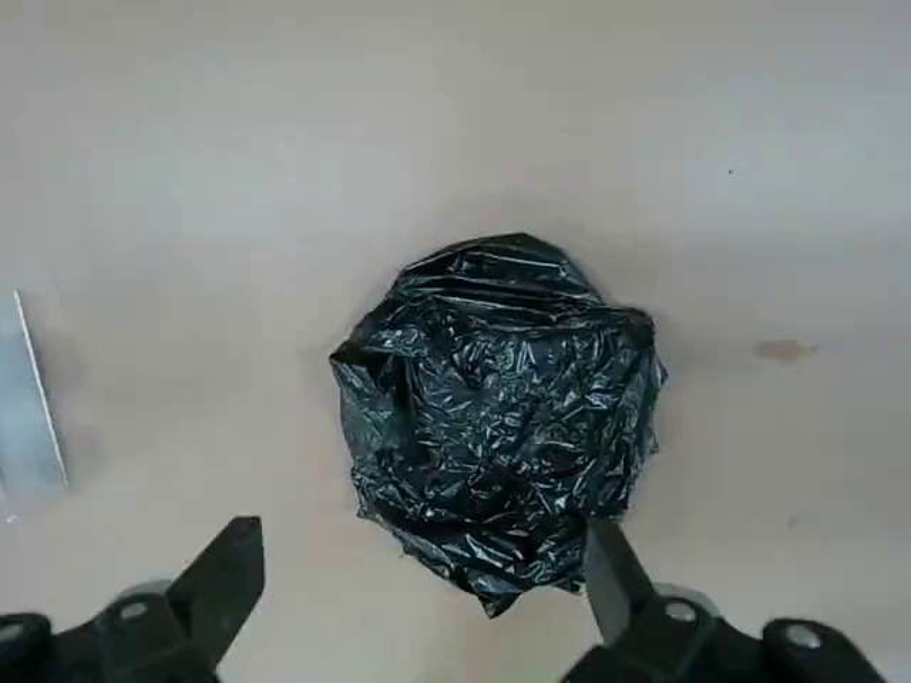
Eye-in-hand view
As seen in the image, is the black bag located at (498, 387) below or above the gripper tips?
above
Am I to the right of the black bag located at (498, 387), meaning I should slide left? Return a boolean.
false
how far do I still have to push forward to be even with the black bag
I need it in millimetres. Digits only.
429
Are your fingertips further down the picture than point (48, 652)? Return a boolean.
false
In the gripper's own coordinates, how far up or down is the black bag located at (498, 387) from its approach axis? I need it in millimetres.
down: 44
